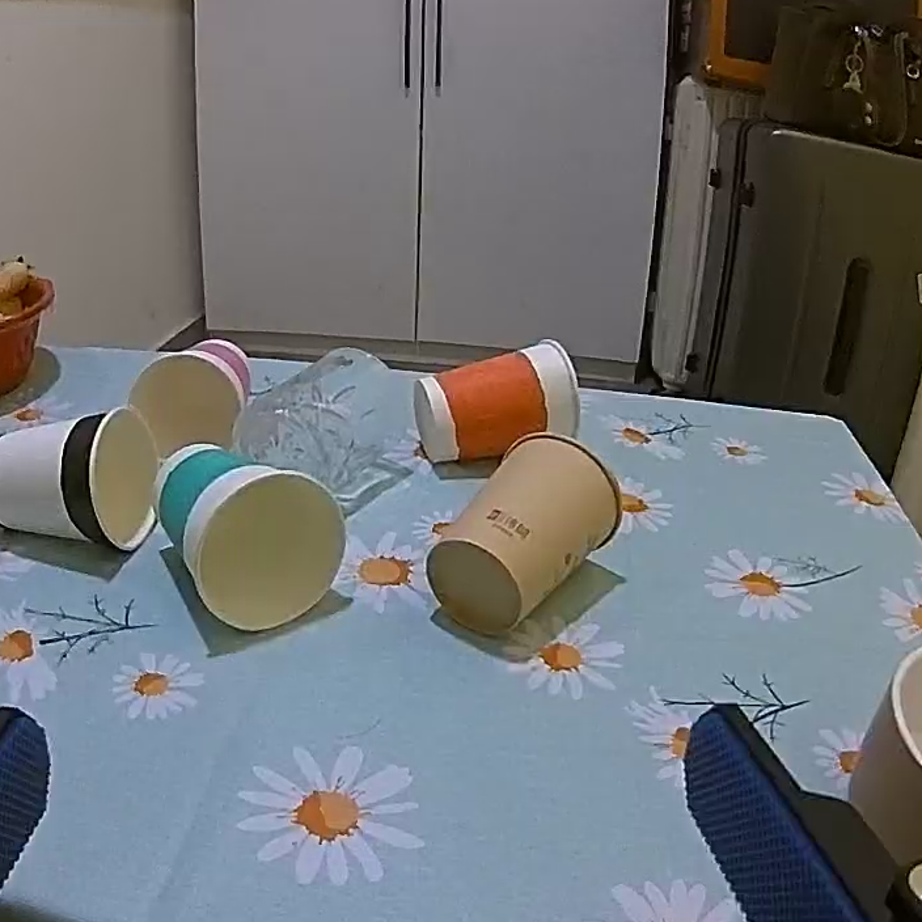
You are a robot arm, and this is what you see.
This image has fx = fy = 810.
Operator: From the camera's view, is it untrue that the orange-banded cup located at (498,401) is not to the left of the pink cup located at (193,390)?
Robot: no
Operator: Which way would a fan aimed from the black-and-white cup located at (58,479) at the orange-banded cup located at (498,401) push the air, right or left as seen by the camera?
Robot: right
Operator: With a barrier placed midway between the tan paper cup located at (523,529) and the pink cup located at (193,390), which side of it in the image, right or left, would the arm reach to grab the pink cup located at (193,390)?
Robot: left
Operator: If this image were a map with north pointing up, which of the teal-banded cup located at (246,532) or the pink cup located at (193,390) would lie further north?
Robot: the pink cup
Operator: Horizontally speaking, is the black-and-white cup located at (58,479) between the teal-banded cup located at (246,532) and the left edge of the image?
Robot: yes
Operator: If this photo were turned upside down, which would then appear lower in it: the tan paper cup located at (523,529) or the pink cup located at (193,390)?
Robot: the pink cup
